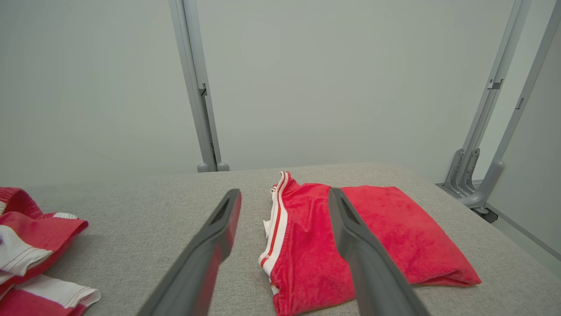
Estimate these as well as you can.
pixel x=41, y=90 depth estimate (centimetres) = 64.6
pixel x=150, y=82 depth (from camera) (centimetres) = 68.6
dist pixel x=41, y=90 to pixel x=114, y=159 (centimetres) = 28.7
